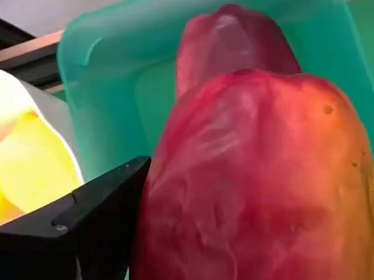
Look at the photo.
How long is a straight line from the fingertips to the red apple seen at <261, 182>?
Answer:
Around 3.9 cm.
